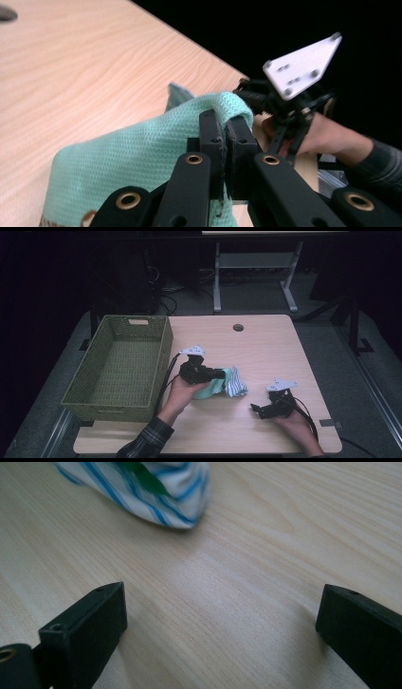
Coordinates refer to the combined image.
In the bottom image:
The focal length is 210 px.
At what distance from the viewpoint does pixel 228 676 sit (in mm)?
89

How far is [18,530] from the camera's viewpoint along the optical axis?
0.411ft

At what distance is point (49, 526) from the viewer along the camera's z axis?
0.126 metres

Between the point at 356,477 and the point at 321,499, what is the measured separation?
0.037 meters

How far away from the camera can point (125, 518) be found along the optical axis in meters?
0.129

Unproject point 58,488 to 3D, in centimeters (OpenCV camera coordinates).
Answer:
(-9.8, -6.0, 14.1)

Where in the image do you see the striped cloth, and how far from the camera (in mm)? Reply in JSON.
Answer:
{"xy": [156, 495], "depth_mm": 109}

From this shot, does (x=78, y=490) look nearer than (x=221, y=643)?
No

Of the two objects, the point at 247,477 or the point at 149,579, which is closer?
the point at 149,579

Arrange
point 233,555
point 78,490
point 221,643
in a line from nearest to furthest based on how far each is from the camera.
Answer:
point 221,643
point 233,555
point 78,490

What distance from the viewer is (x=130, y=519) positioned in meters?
0.129

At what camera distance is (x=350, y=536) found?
121 mm

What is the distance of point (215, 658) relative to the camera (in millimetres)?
92

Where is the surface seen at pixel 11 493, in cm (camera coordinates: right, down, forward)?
(-12.9, -5.6, 14.0)

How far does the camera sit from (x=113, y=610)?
2.91 inches

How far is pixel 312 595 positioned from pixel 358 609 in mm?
37

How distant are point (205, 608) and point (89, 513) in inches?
3.80
